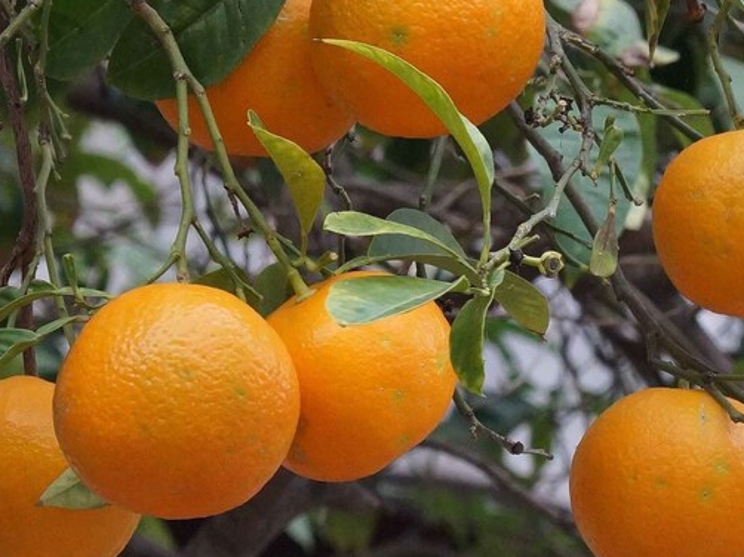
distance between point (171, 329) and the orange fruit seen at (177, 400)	2 centimeters
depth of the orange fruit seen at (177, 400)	66 centimeters
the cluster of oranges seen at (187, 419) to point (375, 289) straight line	7 centimeters
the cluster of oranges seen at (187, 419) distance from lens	66 centimeters
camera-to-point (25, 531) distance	73 centimeters
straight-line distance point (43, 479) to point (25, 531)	2 centimeters
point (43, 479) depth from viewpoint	73 centimeters
